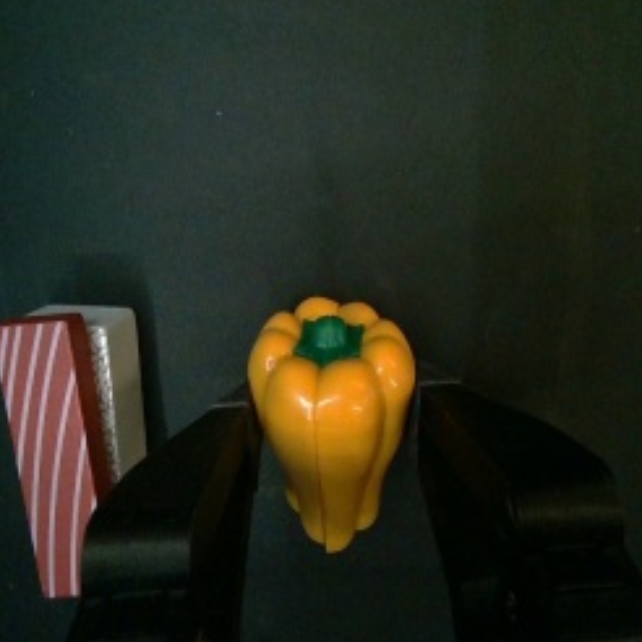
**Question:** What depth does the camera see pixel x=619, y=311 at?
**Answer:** 125 millimetres

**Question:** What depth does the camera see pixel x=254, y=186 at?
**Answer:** 125 millimetres

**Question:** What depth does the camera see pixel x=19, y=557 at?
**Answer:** 158 millimetres

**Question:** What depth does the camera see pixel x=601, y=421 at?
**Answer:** 133 millimetres

